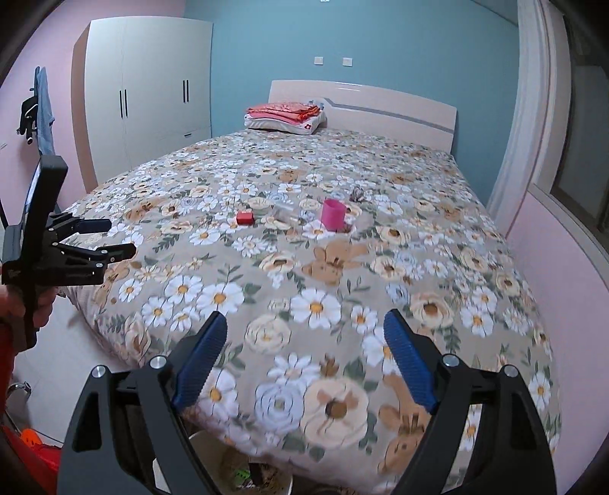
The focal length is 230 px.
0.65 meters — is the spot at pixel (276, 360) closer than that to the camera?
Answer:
yep
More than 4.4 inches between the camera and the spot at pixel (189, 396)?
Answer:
nope
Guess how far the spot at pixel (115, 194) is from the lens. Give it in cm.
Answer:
Estimated at 71.0 centimeters.
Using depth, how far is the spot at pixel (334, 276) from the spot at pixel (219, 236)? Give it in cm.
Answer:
My estimate is 27.1 centimeters.
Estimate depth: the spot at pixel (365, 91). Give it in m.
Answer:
Somewhere near 1.647 meters.
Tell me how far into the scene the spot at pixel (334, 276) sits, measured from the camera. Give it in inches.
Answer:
Roughly 16.4 inches from the viewpoint.
